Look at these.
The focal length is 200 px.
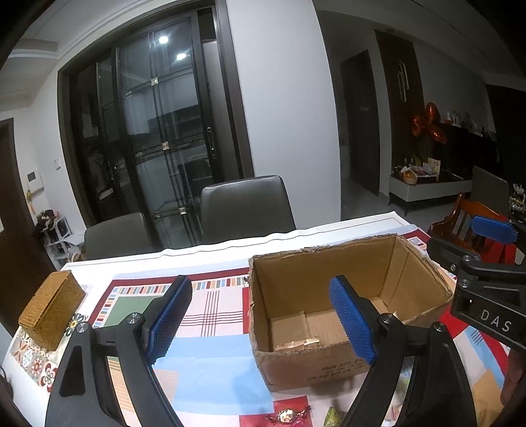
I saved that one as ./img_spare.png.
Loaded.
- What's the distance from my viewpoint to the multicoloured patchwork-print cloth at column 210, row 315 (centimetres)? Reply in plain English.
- Its depth is about 36.7 cm.
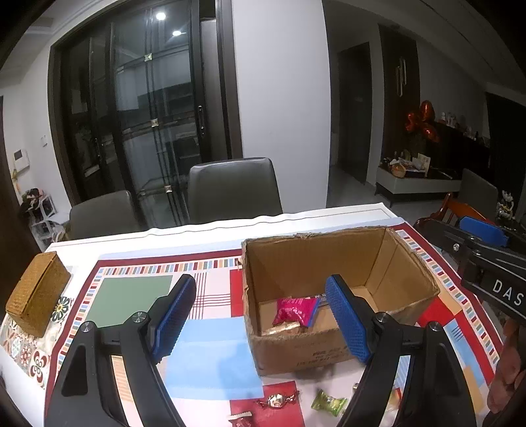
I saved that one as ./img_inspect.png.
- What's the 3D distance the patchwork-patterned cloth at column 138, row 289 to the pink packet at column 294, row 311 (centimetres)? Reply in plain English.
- approx 34.8 cm
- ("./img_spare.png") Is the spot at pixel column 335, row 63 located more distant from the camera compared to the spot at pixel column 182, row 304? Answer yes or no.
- Yes
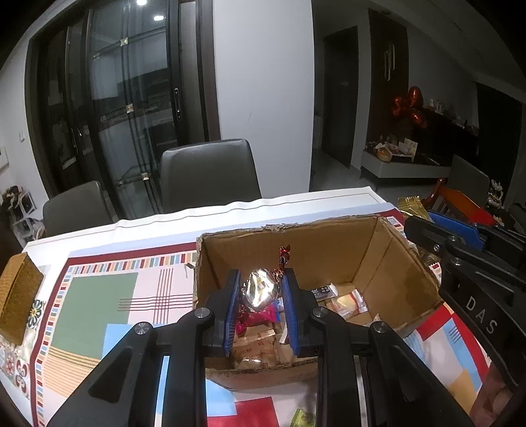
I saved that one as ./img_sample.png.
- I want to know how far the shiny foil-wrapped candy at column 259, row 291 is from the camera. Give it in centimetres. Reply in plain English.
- The shiny foil-wrapped candy at column 259, row 291 sits about 10.6 cm away.
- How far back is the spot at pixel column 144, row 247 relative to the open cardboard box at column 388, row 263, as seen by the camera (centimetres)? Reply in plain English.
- Just about 19.7 cm.
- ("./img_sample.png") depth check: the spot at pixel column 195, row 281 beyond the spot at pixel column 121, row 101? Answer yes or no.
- No
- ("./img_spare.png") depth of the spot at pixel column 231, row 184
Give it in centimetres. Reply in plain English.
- I'd say 85.5 cm.
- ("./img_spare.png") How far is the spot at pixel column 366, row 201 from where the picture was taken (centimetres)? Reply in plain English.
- It's roughly 241.4 cm from the lens.
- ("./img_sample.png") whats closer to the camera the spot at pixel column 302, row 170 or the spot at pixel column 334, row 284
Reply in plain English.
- The spot at pixel column 334, row 284, it seems.
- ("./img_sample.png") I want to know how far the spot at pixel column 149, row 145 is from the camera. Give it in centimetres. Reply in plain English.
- Somewhere near 114.3 cm.
